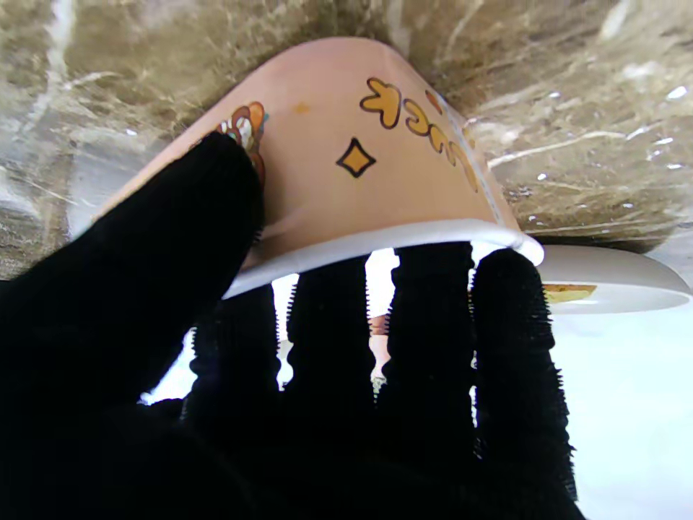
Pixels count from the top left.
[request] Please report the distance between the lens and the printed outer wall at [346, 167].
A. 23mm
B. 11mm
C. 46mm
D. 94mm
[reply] D.
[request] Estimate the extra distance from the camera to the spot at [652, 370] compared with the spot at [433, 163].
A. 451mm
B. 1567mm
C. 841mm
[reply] A.
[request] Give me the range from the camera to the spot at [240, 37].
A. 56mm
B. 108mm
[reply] B.
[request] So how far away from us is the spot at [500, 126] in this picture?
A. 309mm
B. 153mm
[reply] B.
